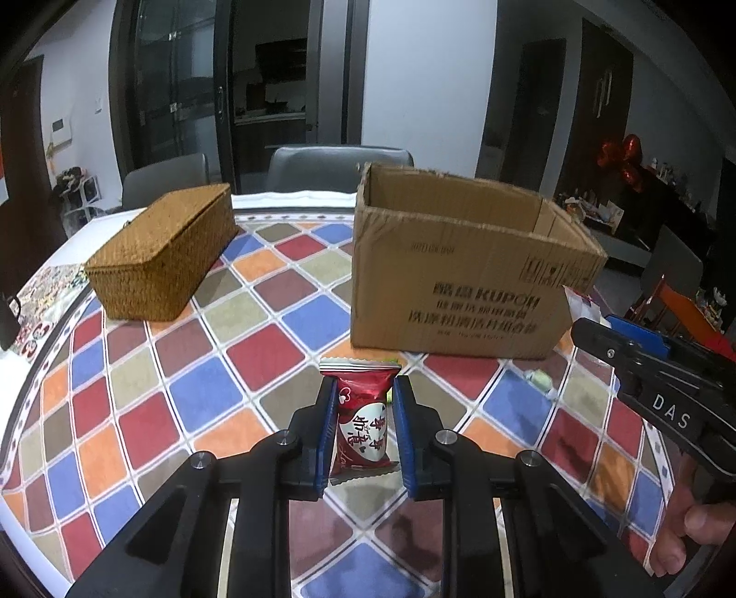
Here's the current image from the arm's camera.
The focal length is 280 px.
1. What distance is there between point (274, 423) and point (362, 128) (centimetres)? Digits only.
131.4
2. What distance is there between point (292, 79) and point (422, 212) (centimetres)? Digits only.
355.8
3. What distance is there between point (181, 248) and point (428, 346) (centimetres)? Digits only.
31.8
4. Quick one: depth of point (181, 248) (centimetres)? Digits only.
29.8
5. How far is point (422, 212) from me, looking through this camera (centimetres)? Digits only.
32.2
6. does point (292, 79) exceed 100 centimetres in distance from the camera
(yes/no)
Yes.
